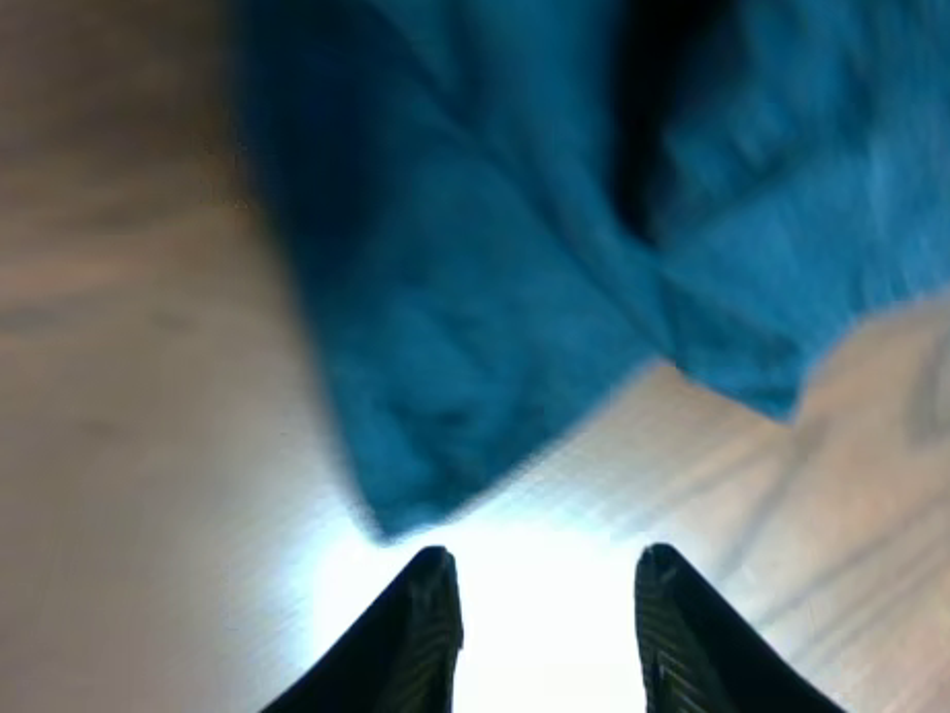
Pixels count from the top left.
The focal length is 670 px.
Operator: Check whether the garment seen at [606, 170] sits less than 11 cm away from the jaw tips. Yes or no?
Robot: no
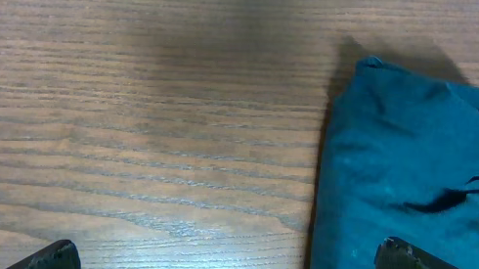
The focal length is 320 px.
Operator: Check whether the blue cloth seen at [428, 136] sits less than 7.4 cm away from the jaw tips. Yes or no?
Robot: no
